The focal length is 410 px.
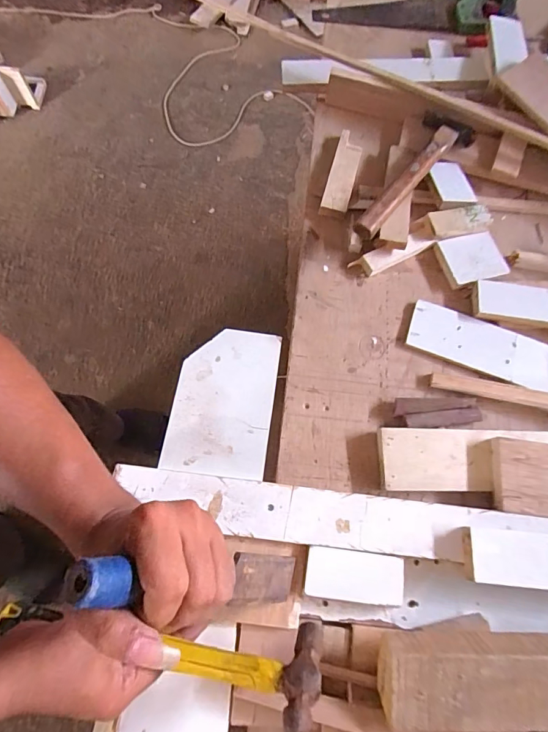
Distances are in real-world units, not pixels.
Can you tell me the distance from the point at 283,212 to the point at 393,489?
1214 mm

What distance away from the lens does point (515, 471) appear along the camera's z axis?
1.538 ft

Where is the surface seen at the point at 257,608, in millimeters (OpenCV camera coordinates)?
(-14, 229, 425)

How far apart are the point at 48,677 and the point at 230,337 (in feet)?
1.159

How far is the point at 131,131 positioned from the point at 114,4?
549 millimetres

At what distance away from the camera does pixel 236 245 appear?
1416 millimetres

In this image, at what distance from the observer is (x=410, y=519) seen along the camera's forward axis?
1.474 ft

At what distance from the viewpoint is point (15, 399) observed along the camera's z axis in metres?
0.341

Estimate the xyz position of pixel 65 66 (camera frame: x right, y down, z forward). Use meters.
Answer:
(-0.773, -1.118, 1.480)

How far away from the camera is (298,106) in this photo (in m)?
1.578

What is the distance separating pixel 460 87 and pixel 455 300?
1.528 ft

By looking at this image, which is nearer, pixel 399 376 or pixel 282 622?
pixel 282 622

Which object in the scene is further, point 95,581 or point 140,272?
point 140,272

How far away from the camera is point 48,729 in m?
1.024

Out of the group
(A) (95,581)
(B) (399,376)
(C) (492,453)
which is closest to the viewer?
(A) (95,581)

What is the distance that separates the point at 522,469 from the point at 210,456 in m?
0.356

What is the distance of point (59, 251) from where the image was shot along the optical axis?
1.352 meters

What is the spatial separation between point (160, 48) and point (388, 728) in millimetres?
2061

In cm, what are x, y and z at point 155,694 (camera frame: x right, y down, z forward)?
(-10.4, 29.2, 41.3)

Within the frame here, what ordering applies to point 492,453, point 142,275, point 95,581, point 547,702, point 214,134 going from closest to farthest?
1. point 95,581
2. point 547,702
3. point 492,453
4. point 142,275
5. point 214,134

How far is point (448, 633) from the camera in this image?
16.24 inches

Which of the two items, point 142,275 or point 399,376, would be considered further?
point 142,275

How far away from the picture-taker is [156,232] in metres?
1.392
